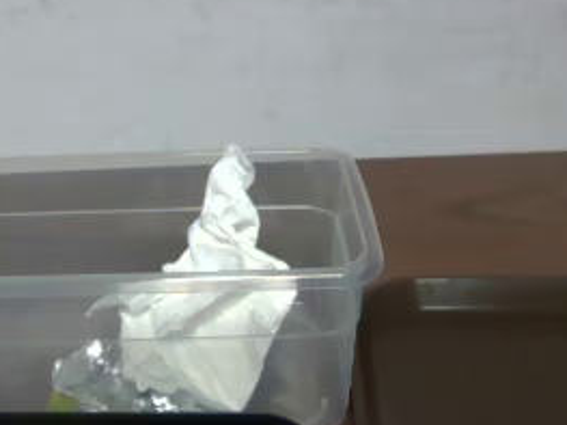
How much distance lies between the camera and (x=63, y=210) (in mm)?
398

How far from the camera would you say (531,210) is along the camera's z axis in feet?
1.777

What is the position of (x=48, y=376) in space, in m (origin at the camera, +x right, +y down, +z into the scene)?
(-0.105, 0.073, 0.301)

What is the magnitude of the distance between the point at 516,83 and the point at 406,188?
5.28 inches

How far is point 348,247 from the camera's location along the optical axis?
0.336 meters

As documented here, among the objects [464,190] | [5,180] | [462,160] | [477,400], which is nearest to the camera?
[477,400]

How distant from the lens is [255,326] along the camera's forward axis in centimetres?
29.2

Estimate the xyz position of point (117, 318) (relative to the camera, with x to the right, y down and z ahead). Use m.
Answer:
(-0.070, 0.044, 0.285)

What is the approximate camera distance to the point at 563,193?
0.567 meters

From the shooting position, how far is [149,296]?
280mm

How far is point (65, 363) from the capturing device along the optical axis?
0.974 feet

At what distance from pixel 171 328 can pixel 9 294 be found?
2.65 inches

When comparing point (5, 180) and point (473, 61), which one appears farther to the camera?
point (473, 61)

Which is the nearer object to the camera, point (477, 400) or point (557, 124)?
point (477, 400)

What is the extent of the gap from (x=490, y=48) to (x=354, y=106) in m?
0.117

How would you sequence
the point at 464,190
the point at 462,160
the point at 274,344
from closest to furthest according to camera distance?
the point at 274,344
the point at 464,190
the point at 462,160

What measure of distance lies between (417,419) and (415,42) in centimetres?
34.9

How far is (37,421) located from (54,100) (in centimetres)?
37.6

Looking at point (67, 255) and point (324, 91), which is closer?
point (67, 255)

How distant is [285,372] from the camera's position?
0.304 m

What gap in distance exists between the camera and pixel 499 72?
1.995 feet

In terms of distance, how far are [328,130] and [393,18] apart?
0.342ft

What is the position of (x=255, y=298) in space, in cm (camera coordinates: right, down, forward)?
(-1.2, 3.5, 28.4)
